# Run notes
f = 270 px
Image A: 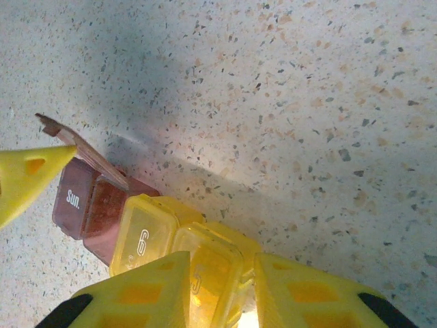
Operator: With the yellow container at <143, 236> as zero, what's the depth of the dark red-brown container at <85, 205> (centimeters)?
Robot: 2.2 cm.
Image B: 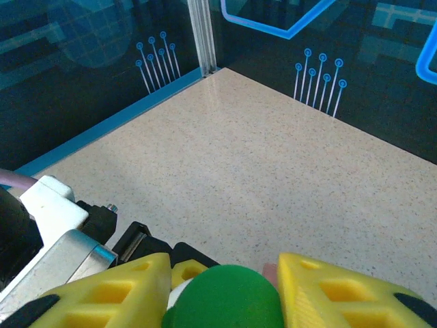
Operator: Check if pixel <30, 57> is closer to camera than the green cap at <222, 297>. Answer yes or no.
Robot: No.
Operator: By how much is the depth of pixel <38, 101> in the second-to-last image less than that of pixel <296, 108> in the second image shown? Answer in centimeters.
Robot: 42.7 cm.
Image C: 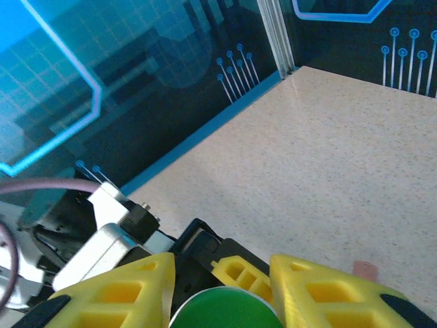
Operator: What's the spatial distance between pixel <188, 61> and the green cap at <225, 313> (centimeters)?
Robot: 71.0 cm.
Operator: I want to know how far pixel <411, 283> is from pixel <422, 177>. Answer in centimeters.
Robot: 17.8 cm.
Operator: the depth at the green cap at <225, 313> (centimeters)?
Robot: 8.1 cm.
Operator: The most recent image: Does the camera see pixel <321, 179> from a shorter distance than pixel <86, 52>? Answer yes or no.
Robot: Yes.
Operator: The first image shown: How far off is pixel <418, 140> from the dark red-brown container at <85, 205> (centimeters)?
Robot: 13.7 cm.
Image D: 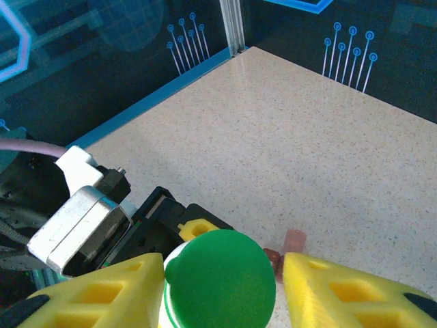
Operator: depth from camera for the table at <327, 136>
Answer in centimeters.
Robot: 54.1 cm.
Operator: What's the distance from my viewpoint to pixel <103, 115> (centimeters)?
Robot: 73.1 cm.
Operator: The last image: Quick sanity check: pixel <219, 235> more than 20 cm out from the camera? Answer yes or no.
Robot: No.
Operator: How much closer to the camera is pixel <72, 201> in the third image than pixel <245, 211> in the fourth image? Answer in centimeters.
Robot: 27.9 cm.
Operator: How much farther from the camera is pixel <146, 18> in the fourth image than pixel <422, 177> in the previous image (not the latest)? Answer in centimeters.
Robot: 22.9 cm.
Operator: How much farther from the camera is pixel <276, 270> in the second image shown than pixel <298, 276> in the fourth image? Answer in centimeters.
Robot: 28.4 cm.
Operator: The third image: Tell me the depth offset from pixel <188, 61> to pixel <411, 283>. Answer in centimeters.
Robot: -36.3 cm.
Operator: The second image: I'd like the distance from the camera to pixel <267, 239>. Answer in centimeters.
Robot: 43.6 cm.
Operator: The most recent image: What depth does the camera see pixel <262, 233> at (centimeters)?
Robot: 44.4 cm.
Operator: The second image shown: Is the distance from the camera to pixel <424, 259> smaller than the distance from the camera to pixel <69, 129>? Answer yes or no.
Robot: Yes.
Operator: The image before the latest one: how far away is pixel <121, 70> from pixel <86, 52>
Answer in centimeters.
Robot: 8.1 cm.
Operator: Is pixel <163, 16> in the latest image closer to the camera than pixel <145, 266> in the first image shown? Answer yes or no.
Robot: No.
